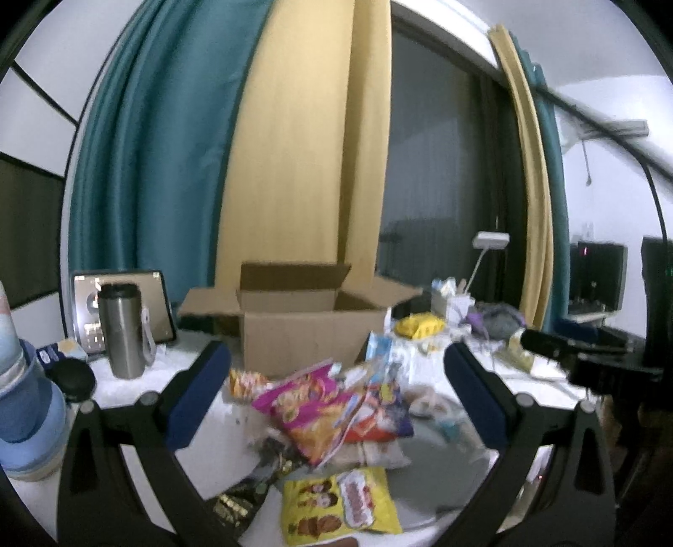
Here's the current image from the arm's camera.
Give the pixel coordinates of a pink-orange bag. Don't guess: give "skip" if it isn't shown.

(309, 410)

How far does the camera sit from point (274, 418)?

Roughly 24.6cm.

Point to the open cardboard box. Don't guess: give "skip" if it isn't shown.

(311, 333)

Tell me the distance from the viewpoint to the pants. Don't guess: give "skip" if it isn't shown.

skip

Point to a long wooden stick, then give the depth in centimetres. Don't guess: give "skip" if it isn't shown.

skip

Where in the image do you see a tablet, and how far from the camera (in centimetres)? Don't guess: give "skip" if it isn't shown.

(158, 303), 46.8cm

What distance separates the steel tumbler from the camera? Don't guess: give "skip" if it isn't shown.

Roughly 29.6cm.

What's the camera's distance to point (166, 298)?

Roughly 49.0cm.

